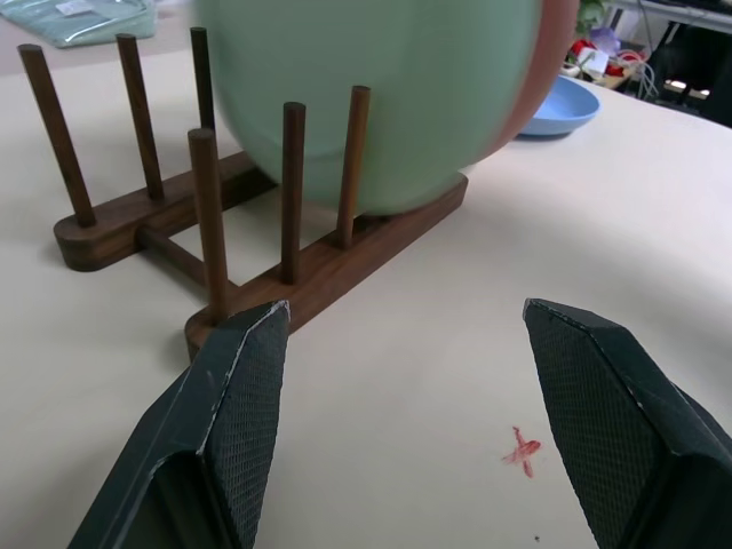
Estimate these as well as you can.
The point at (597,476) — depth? 7.4 centimeters
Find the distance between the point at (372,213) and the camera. 23.8 centimeters
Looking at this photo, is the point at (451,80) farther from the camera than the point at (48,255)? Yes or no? No
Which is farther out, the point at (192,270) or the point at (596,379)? The point at (192,270)
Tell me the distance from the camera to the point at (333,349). 19.7 centimeters
